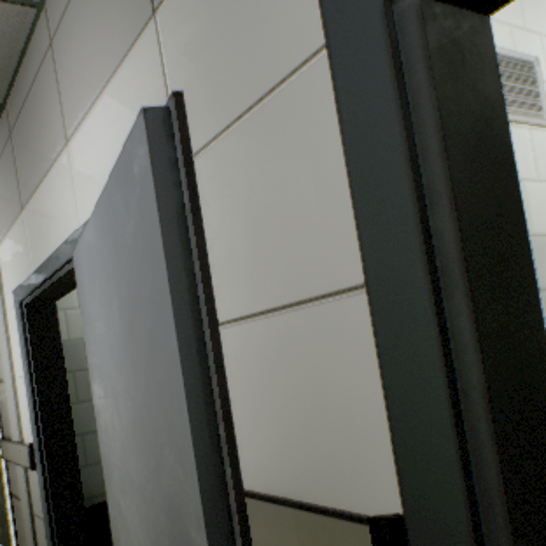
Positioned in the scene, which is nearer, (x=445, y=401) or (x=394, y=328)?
(x=445, y=401)

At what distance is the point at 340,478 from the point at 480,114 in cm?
78

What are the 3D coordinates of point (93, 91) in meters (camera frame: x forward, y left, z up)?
(2.28, 0.73, 0.72)

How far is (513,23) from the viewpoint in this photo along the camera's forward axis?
294 cm

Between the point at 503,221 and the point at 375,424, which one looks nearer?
the point at 503,221

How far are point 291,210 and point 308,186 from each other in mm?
78

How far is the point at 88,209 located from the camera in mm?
2418

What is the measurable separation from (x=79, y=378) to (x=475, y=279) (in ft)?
12.6

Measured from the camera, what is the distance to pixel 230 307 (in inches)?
61.2

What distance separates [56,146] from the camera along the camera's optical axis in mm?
2719

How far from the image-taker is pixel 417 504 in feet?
3.39

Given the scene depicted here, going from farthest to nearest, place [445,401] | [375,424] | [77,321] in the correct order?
[77,321], [375,424], [445,401]

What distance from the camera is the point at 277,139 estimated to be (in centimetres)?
137

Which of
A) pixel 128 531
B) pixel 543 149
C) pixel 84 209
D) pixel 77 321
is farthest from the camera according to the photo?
pixel 77 321

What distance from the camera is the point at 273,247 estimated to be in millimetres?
1390

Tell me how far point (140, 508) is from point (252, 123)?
1145 millimetres

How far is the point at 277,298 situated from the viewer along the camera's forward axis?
1.38 m

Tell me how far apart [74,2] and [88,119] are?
489mm

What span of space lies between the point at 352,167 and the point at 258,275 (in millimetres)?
413

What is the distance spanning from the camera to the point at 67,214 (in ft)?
8.72

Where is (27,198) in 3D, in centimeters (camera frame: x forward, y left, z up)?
(325, 147, 43)

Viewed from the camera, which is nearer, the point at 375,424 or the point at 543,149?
the point at 375,424

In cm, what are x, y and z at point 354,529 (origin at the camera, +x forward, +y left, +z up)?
(113, -16, -53)
